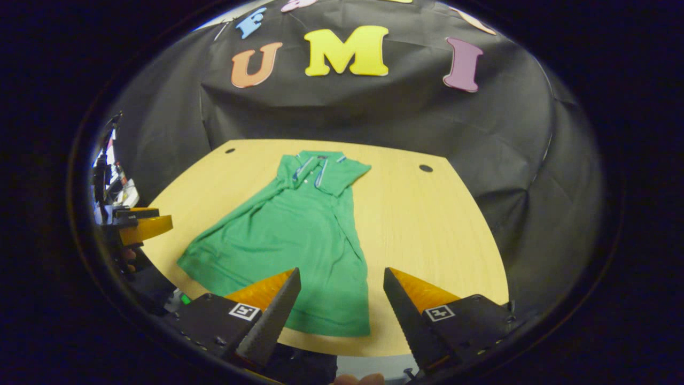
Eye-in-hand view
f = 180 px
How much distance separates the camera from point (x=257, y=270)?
approximately 0.250 m

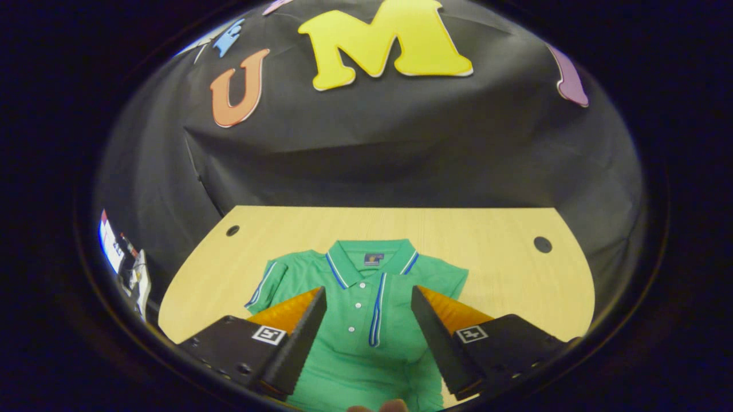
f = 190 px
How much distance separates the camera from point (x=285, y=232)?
approximately 0.428 m

